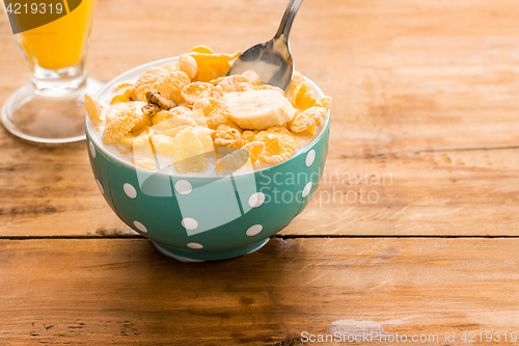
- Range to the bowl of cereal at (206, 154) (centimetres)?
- About 37.6 centimetres
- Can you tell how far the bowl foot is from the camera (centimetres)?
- About 41.9 centimetres
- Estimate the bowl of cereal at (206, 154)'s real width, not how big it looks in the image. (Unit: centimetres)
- About 11.9 centimetres
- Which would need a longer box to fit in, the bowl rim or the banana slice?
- The bowl rim
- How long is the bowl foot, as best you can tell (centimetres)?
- About 6.0 centimetres
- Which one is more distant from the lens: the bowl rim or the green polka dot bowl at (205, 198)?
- The bowl rim
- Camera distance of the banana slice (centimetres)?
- About 39.3 centimetres
